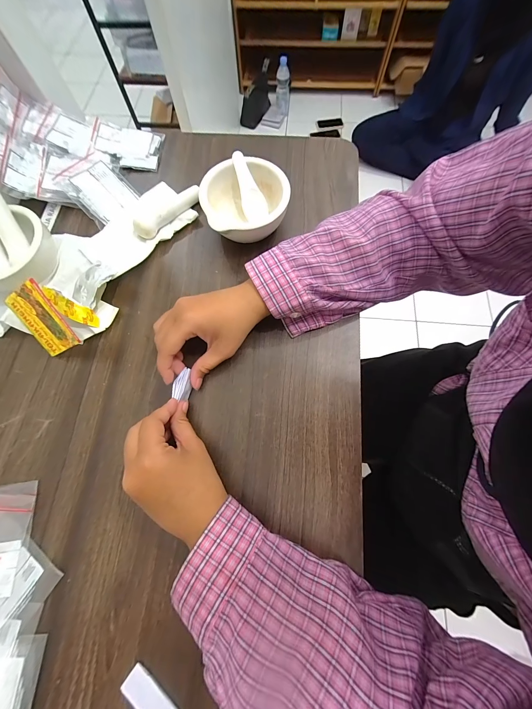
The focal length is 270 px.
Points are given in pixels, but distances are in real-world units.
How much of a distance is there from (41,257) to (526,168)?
0.451 meters

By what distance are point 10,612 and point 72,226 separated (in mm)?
397

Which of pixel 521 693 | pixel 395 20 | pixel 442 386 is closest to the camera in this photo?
pixel 521 693

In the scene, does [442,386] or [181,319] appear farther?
[442,386]

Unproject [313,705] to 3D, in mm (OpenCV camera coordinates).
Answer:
(28, 203, 153)

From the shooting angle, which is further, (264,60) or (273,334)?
(264,60)

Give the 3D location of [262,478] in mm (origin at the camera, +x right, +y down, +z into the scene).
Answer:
(-4, 114, 245)

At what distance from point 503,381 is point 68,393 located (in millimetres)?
408

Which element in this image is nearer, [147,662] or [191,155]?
[147,662]

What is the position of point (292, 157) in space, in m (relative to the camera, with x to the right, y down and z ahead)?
(0.036, -0.268, 0.361)

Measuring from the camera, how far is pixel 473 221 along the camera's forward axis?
0.223 meters

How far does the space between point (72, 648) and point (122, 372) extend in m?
0.224

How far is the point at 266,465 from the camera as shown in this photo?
0.249 metres

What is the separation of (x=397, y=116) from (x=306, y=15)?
0.699 metres

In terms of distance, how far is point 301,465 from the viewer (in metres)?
0.247

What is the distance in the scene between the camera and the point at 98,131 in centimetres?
36.7

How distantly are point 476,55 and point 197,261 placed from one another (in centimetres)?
153.3

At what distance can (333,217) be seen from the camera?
279mm

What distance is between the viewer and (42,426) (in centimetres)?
26.5

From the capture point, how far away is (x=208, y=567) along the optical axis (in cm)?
18.0

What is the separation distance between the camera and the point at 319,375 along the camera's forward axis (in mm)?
274

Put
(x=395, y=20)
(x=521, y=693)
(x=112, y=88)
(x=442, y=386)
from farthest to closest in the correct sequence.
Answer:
1. (x=112, y=88)
2. (x=395, y=20)
3. (x=442, y=386)
4. (x=521, y=693)

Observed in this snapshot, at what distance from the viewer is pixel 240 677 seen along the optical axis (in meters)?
0.156
